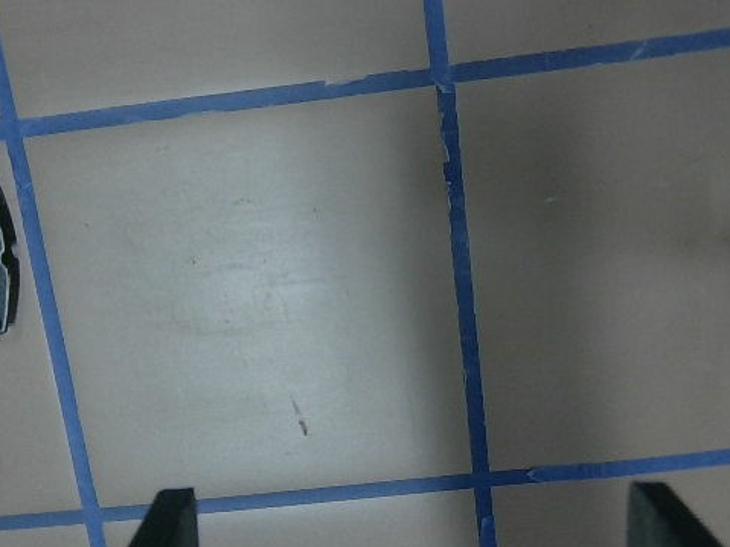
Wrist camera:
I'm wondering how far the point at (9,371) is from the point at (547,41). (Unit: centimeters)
About 36.1 centimetres.

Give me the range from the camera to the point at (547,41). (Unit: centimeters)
About 36.9 centimetres.

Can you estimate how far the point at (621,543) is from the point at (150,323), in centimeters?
About 31.4 centimetres.

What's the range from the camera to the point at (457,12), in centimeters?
About 36.7 centimetres.

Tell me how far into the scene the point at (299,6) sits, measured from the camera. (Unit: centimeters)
About 36.7 centimetres.

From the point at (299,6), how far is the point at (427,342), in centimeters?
About 19.9 centimetres.

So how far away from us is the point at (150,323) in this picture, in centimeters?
About 41.2 centimetres.

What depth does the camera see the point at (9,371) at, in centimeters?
About 42.1 centimetres.

